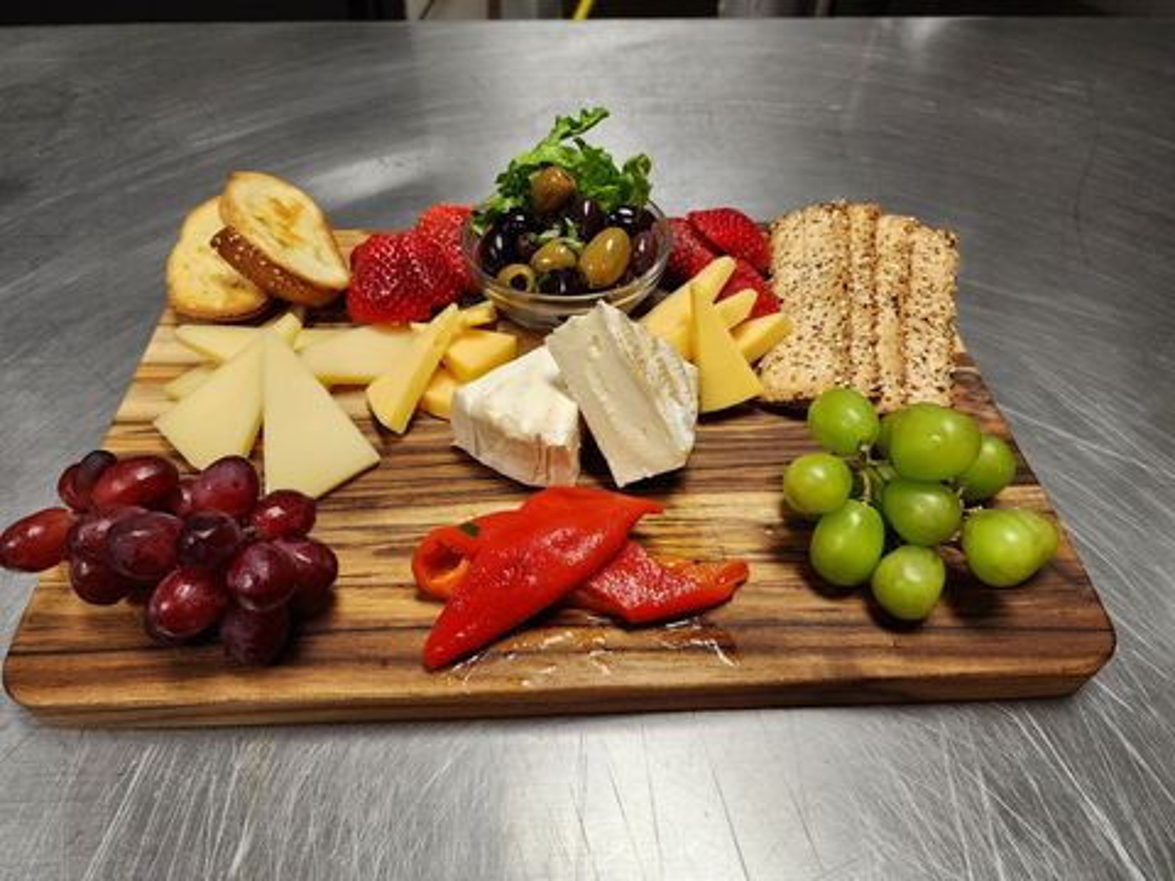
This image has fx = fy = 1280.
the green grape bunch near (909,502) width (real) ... 103 mm
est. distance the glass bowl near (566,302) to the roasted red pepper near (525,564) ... 148 mm
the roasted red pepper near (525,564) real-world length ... 102 mm
